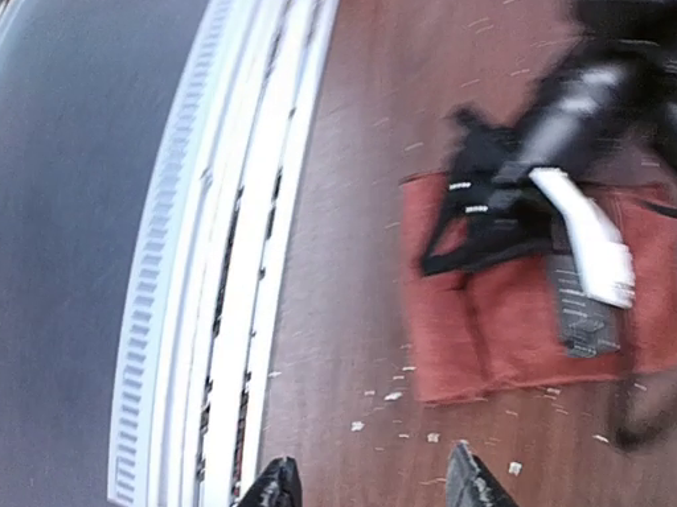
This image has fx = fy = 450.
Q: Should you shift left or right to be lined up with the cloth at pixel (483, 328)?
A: right
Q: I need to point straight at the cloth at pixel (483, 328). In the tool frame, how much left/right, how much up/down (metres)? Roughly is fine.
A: 0.08 m to the right and 0.08 m down
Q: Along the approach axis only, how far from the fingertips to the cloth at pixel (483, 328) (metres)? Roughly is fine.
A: 0.18 m
